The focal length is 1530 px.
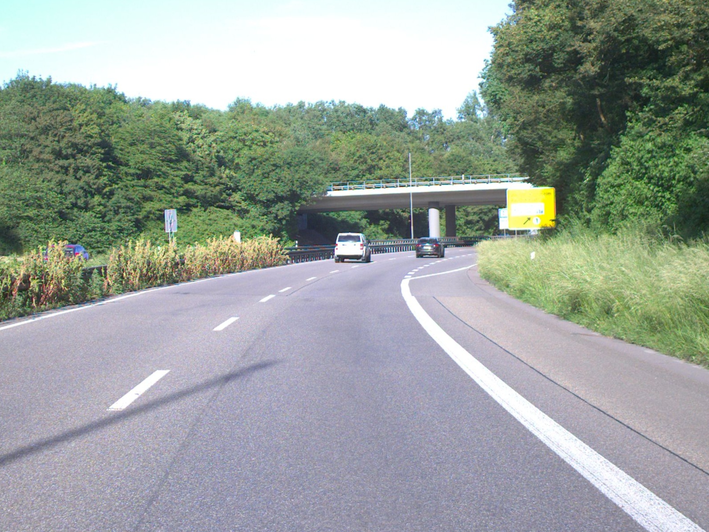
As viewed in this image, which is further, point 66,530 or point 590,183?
point 590,183

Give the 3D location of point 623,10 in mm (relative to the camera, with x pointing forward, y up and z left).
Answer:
(46742, 7721, -8201)

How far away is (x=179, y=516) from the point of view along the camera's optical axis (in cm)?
831

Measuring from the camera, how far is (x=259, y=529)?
8.19 metres

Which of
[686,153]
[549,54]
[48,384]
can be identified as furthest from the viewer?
[549,54]

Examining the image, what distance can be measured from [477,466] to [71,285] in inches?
964

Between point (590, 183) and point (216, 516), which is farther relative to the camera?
point (590, 183)

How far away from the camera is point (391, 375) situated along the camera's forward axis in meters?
17.2

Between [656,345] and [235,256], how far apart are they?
40.9 meters

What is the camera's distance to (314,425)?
12.6 meters

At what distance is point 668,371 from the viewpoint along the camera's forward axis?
17.8m

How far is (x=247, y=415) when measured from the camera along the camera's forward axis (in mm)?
13288

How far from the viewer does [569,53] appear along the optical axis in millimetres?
56633

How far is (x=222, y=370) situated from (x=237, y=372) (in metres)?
0.20

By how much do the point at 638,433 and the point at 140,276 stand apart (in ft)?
106

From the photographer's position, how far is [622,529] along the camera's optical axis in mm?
8265

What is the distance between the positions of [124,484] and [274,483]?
0.94 meters

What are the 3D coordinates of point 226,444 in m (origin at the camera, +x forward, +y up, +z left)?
(11.43, -1.33, 0.96)

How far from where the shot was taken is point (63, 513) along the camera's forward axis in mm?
8572

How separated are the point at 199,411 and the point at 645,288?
1292 cm

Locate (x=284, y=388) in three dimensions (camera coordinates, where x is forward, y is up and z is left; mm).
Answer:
(15633, -1244, 716)

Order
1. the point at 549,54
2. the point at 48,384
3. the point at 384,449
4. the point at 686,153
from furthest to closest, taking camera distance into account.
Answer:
the point at 549,54 → the point at 686,153 → the point at 48,384 → the point at 384,449
